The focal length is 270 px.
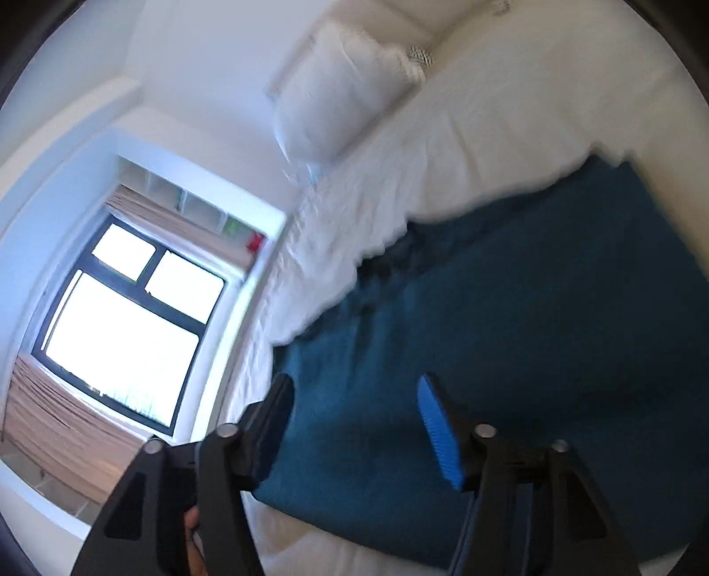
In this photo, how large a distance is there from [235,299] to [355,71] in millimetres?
2126

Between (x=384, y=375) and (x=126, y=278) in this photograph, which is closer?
(x=384, y=375)

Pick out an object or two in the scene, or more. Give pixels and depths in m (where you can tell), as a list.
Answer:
- bed (510,111): 0.238 m
- window (129,328)

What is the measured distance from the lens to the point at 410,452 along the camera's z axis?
0.15m

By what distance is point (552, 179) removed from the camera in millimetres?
160

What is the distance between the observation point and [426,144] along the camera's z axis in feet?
1.32

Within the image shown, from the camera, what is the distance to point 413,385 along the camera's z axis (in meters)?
0.18

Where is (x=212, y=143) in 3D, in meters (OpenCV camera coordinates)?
(-1.128, -1.301, 1.684)

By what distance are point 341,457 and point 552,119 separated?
1.242 ft

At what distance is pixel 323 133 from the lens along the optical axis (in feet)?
3.03

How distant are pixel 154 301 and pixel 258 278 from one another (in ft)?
3.98

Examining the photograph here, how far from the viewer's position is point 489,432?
0.07 meters

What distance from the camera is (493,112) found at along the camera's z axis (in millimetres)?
268

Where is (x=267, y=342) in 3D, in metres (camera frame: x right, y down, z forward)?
(-0.196, 0.082, 0.594)

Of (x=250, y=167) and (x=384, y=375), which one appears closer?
(x=384, y=375)

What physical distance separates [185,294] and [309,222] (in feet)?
6.49

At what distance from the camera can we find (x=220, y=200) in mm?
1885
